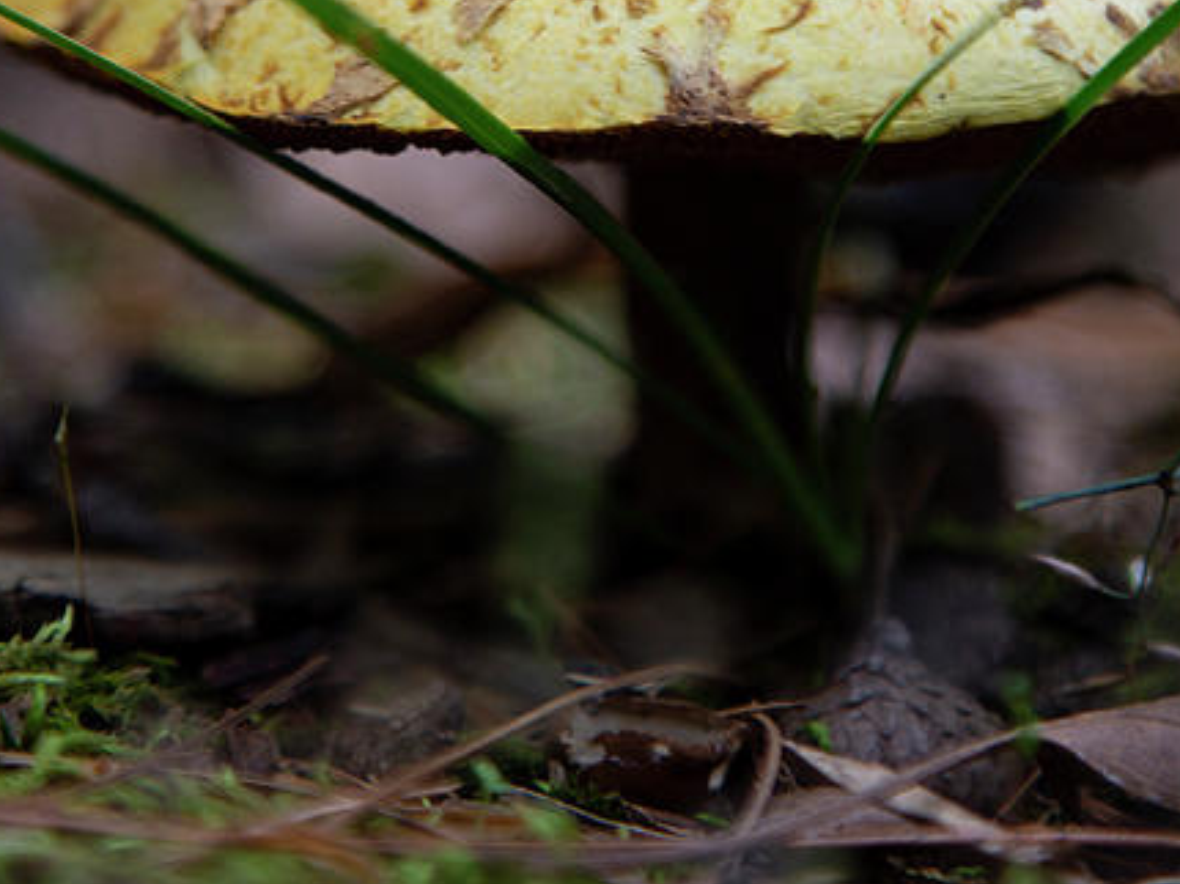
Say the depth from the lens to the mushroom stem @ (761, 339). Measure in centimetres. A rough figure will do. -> 15
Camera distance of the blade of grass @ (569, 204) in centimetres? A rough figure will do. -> 11
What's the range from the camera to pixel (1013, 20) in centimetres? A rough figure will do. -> 11
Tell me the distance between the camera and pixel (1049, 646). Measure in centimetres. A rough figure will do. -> 13
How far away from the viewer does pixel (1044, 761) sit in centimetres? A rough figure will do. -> 11
